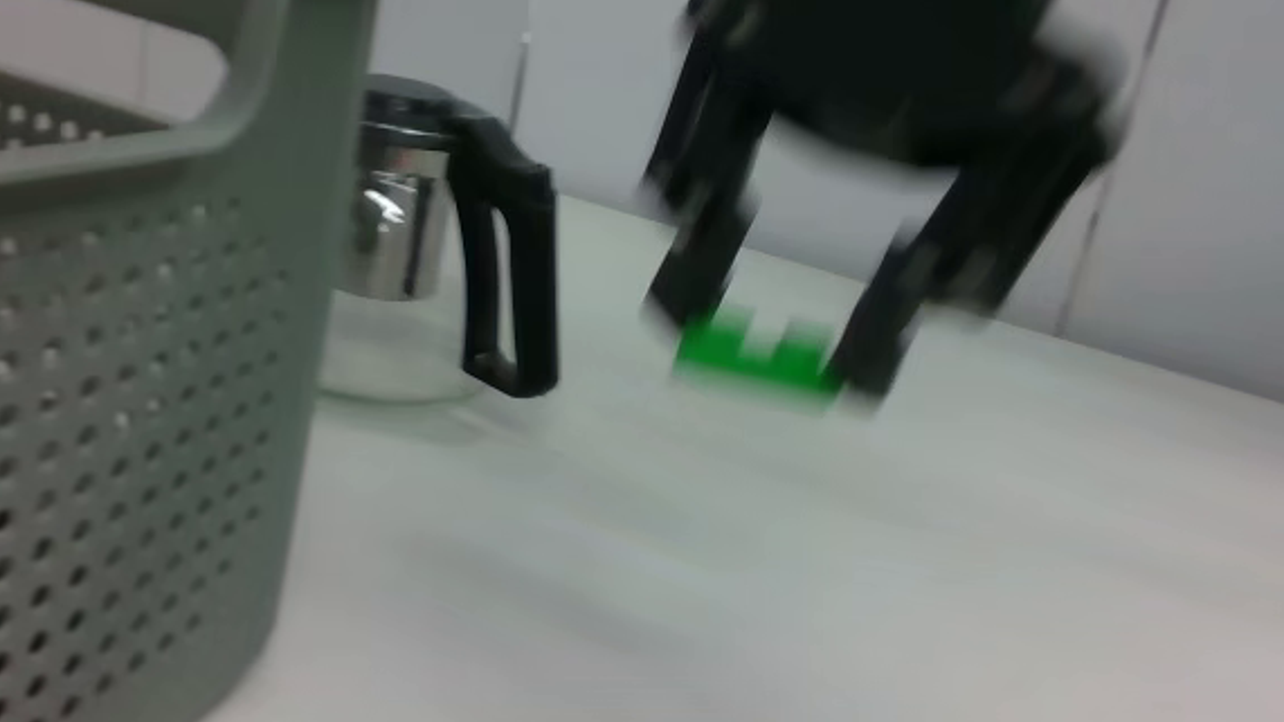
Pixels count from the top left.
| the black handle estimated length | 10 centimetres |
